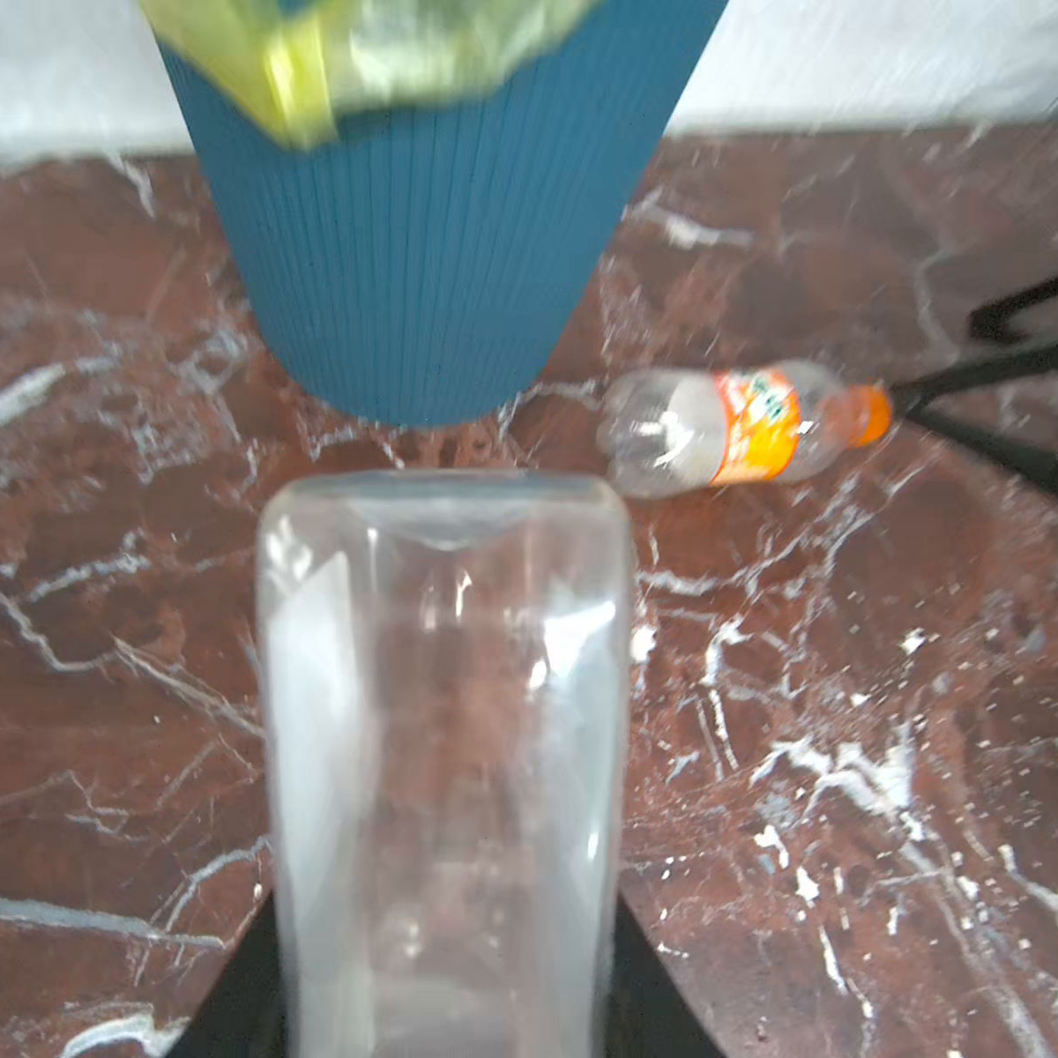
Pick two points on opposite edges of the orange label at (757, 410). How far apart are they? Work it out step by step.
Real size ~ 5.3 cm
Edge pixels: (755, 480), (759, 371)
Apparent size = sqrt((759 - 755)**2 + (480 - 371)**2) = 109 px
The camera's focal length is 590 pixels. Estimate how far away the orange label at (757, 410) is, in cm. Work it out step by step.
Depth = focal length * real size / apparent size = 590 * 5.3 / 109 = 28.7 cm
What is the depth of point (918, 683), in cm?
31.9
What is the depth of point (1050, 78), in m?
0.556
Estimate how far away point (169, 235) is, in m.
0.381
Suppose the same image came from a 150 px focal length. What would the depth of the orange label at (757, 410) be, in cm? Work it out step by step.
Depth = focal length * real size / apparent size = 150 * 5.3 / 109 = 7.3 cm
